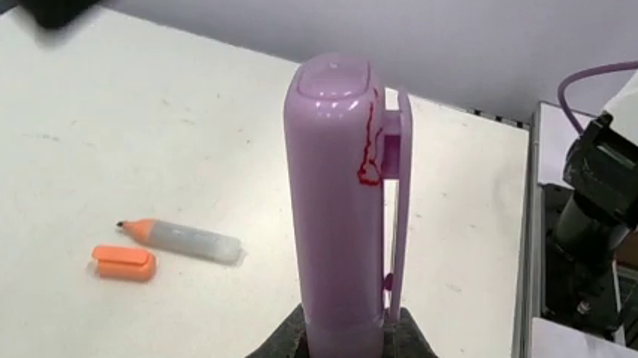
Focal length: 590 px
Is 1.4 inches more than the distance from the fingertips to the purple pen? No.
